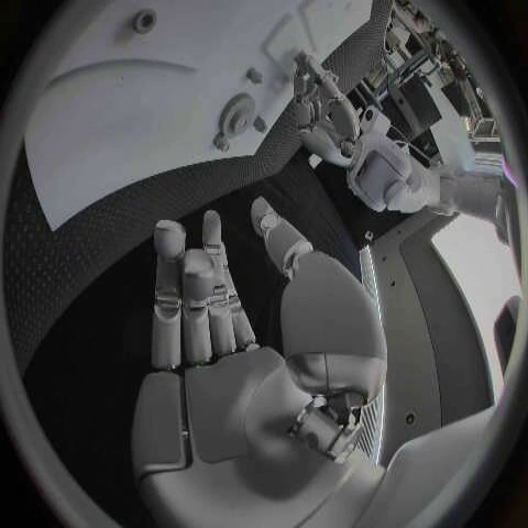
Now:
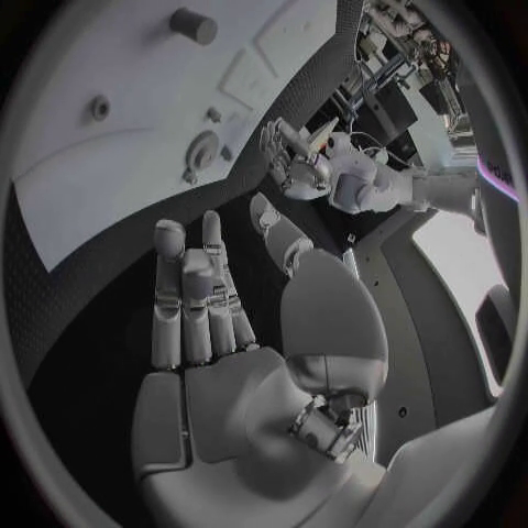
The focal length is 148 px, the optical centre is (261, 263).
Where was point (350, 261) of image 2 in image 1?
[366, 259]
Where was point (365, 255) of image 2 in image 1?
[382, 254]
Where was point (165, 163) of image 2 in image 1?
[198, 120]
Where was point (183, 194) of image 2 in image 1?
[210, 163]
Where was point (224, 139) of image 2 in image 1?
[260, 106]
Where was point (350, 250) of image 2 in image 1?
[367, 247]
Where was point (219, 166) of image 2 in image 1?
[251, 137]
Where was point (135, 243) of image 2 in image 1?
[155, 212]
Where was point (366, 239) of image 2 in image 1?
[384, 238]
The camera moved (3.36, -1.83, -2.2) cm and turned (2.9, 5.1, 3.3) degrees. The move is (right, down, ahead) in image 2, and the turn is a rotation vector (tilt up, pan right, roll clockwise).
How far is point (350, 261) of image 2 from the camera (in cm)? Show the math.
In image 1: (366, 259)
Lens distortion: too large to triangulate
Estimated depth ≈ 215.6 cm
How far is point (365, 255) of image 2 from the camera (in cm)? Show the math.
In image 1: (382, 254)
Lens distortion: too large to triangulate
Estimated depth ≈ 196.3 cm
